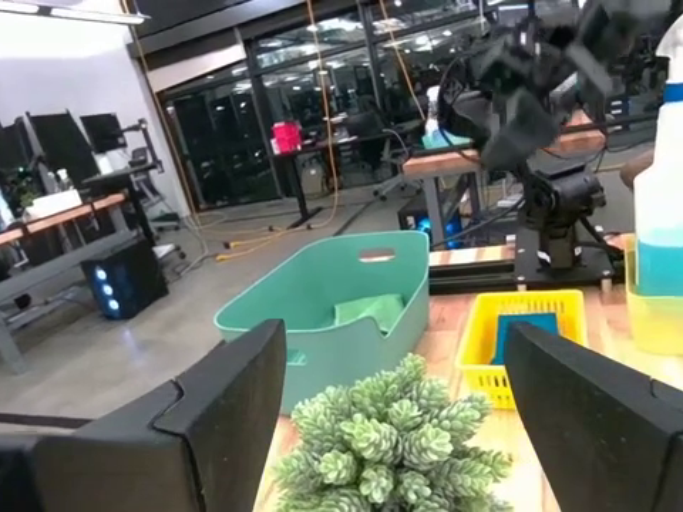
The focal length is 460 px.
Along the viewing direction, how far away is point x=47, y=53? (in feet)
Approximately 14.9 feet
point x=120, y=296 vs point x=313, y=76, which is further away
Point x=313, y=76
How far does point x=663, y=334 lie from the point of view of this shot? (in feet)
Approximately 1.4 feet
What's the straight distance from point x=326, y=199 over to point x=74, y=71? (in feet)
Approximately 9.4 feet
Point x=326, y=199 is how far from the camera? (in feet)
Approximately 16.9 feet
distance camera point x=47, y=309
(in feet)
Approximately 11.5 feet
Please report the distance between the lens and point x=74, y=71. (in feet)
Approximately 15.6 feet
